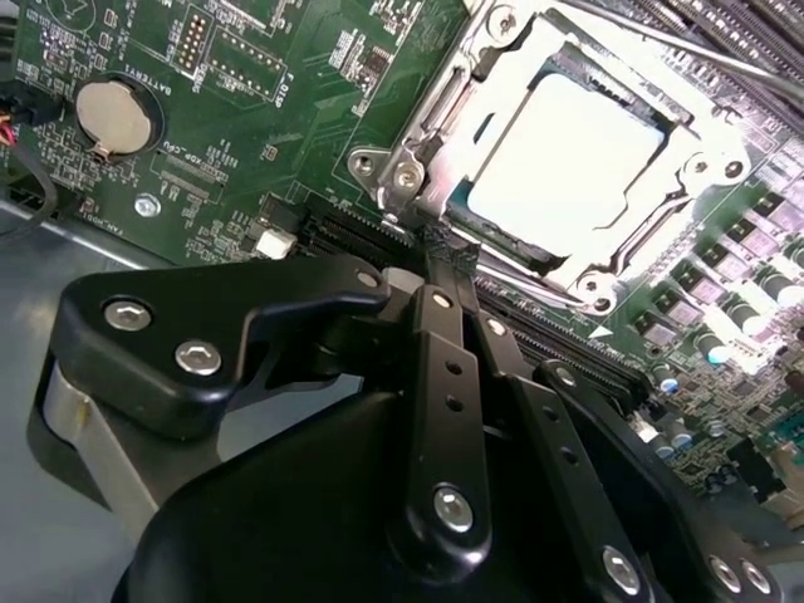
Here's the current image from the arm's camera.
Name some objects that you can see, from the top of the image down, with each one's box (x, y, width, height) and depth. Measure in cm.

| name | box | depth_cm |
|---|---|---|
| green motherboard | [15, 0, 789, 486] | 13.9 |
| silver screw | [486, 5, 33, 40] | 12.3 |
| silver screw | [354, 156, 20, 20] | 14.8 |
| silver screw | [134, 193, 27, 24] | 15.5 |
| cylindrical capacitor | [760, 273, 44, 35] | 15.9 |
| silver screw | [104, 302, 48, 30] | 7.2 |
| cylindrical capacitor | [727, 303, 41, 34] | 16.6 |
| cylindrical capacitor | [695, 333, 36, 31] | 17.1 |
| silver screw | [175, 340, 47, 37] | 7.2 |
| cylindrical capacitor | [652, 364, 28, 30] | 18.1 |
| cylindrical capacitor | [665, 421, 27, 29] | 19.4 |
| cylindrical capacitor | [649, 433, 26, 27] | 19.8 |
| silver screw | [433, 486, 41, 47] | 6.3 |
| silver screw | [603, 545, 38, 50] | 6.4 |
| silver screw | [710, 555, 31, 39] | 7.6 |
| silver screw | [741, 560, 30, 34] | 7.8 |

